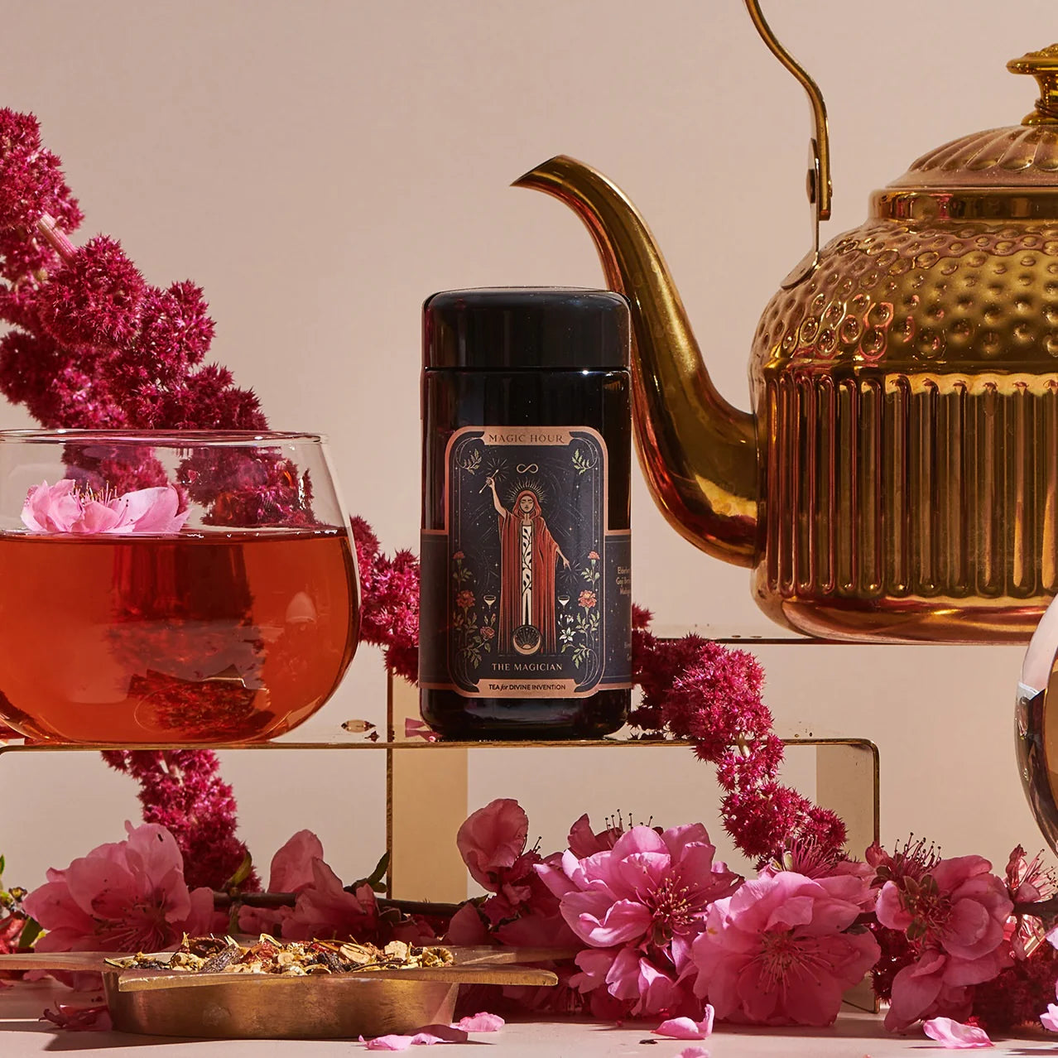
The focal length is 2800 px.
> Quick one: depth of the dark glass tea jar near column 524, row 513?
Somewhere near 33.2 inches.
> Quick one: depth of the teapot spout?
Somewhere near 37.3 inches.
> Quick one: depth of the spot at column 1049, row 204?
Somewhere near 36.3 inches.
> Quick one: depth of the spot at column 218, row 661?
Somewhere near 31.9 inches.
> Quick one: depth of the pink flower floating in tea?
Somewhere near 31.9 inches.
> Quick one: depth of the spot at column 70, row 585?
Somewhere near 31.7 inches.
